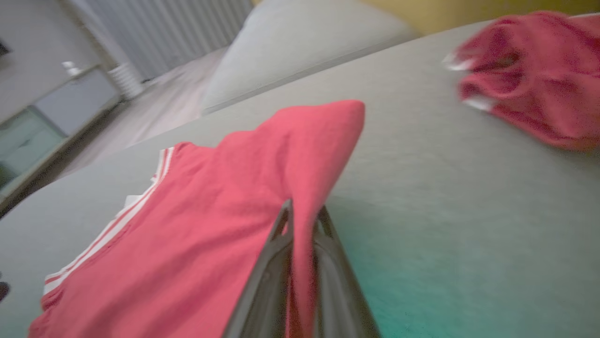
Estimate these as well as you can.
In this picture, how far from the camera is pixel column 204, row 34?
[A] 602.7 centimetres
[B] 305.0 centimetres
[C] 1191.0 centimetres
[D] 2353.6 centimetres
B
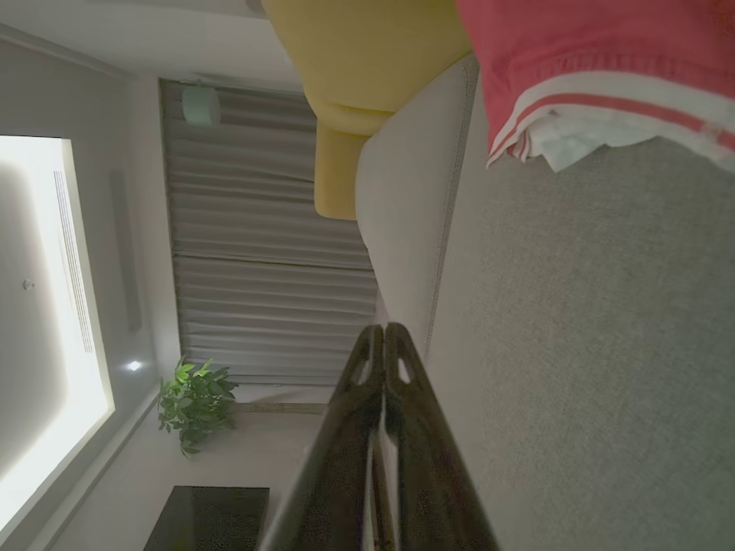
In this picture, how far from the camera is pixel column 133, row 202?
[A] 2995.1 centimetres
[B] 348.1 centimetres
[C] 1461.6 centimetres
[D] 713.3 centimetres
B
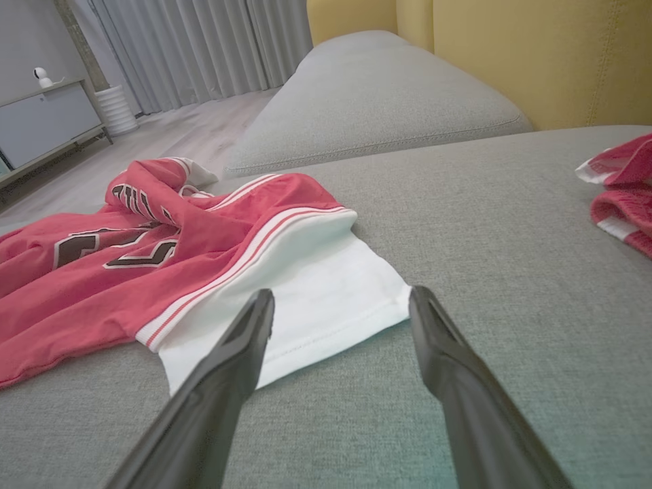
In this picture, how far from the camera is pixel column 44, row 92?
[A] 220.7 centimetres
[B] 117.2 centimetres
A
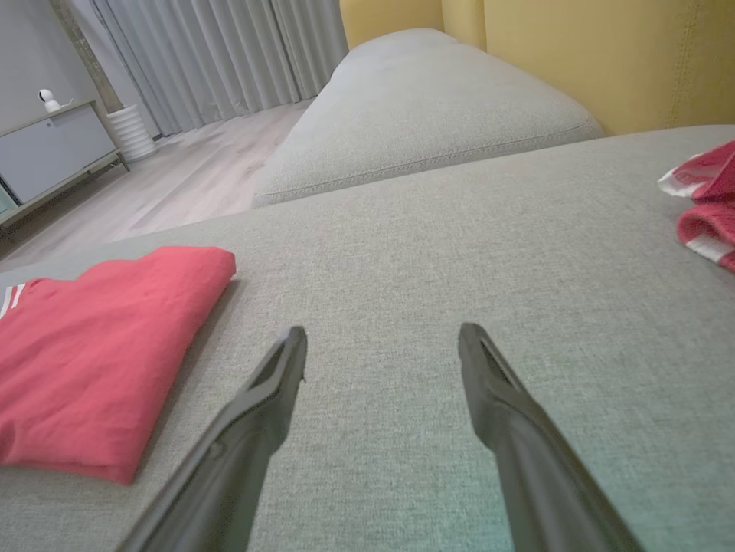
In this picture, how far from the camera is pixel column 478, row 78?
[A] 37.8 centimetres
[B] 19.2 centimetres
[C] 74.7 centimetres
C
